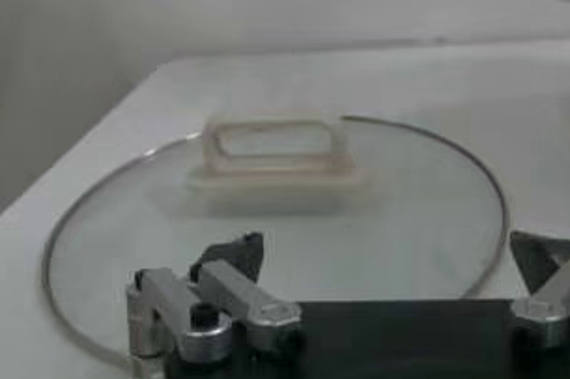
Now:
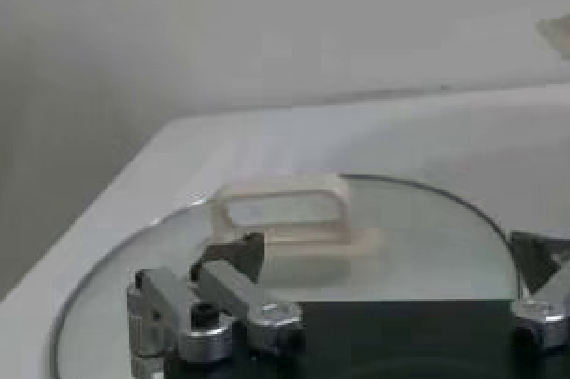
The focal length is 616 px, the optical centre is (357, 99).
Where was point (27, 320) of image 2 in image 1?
[20, 238]
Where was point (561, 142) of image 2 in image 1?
[554, 93]
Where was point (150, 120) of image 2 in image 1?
[145, 59]
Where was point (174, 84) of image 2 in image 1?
[170, 24]
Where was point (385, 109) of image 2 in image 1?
[381, 56]
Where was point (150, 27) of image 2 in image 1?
out of view
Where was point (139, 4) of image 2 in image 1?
out of view
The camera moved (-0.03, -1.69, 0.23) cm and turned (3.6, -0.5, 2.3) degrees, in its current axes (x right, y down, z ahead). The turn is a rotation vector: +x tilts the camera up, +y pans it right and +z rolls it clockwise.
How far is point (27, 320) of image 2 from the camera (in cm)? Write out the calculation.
Match in image 1: (20, 238)
Lens distortion: small
Corrected for the turn = (20, 238) rotated by (-3.6, 0.5, -2.3) degrees = (28, 292)
Disparity in y = 292 − 320 = -28 px
Pixels from centre = 292 − 99 = 193 px
Depth = (focal length × move down − pixels from centre × move ahead) / disparity = (616 × (-1.69) − 193 × 0.23) / (-28) = (-1041.04 − 44.39) / (-28) = -1085.43 / (-28) = 38.8 cm
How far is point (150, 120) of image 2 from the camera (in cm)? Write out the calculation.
Match in image 1: (145, 59)
Lens distortion: small
Corrected for the turn = (145, 59) rotated by (-3.6, 0.5, -2.3) degrees = (151, 106)
Disparity in y = 106 − 120 = -14 px
Pixels from centre = 106 − 99 = 7 px
Depth = (focal length × move down − pixels from centre × move ahead) / disparity = (616 × (-1.69) − 7 × 0.23) / (-14) = (-1041.04 − 1.61) / (-14) = -1042.65 / (-14) = 74.5 cm
